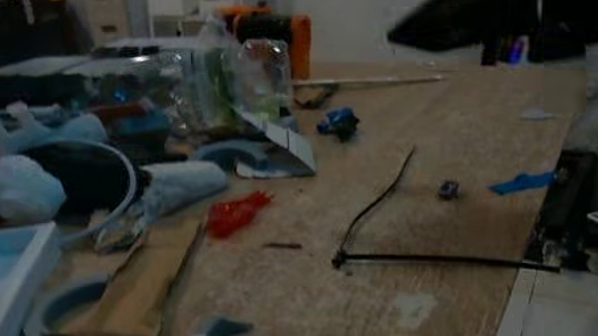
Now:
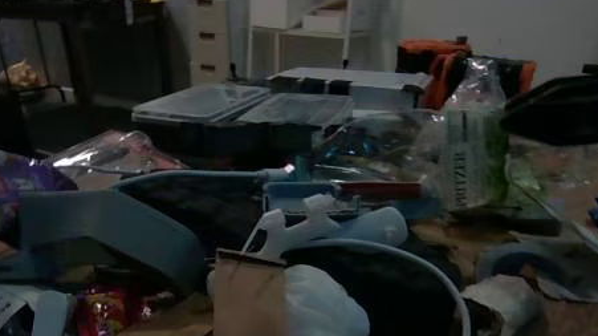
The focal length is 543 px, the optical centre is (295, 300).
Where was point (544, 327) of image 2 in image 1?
[226, 193]
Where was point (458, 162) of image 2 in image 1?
[192, 90]
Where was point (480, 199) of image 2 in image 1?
[215, 118]
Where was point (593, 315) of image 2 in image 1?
[267, 184]
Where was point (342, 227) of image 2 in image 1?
[54, 131]
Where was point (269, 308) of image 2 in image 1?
out of view
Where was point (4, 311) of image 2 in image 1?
out of view
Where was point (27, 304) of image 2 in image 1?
out of view
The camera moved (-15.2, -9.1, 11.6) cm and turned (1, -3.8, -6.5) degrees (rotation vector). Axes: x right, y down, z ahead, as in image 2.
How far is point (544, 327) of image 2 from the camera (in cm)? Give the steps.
In image 1: (226, 193)
Lens distortion: small
Without the rotation = (226, 193) rotated by (-1, 3.8, 6.5) degrees = (274, 198)
Parallax in x = 274 - 544 = -270 px
Pixels from centre = 274 - 295 = -21 px
Depth = (focal length × move right - pixels from centre × move ahead) / parallax = (543 × (-15.2) - (-21) × 11.6) / (-270) = (-8253.6 - (-243.6)) / (-270) = -8010 / (-270) = 29.7 cm
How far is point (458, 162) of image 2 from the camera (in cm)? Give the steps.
In image 1: (192, 90)
Lens distortion: small
Without the rotation = (192, 90) rotated by (-1, 3.8, 6.5) degrees = (253, 94)
Parallax in x = 253 - 458 = -205 px
Pixels from centre = 253 - 295 = -42 px
Depth = (focal length × move right - pixels from centre × move ahead) / parallax = (543 × (-15.2) - (-42) × 11.6) / (-205) = (-8253.6 - (-487.2)) / (-205) = -7766.4 / (-205) = 37.9 cm
